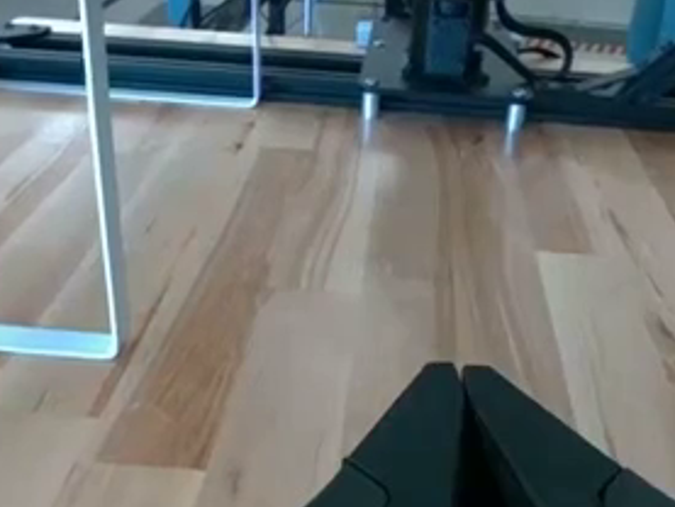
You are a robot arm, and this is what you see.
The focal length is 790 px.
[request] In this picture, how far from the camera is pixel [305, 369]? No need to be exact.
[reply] 32 centimetres
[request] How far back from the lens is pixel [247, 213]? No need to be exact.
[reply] 44 centimetres
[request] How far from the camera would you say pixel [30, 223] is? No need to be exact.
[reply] 42 centimetres
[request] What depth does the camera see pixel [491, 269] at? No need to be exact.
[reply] 39 centimetres
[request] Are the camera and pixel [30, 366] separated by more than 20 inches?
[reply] no
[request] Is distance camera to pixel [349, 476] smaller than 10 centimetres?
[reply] yes
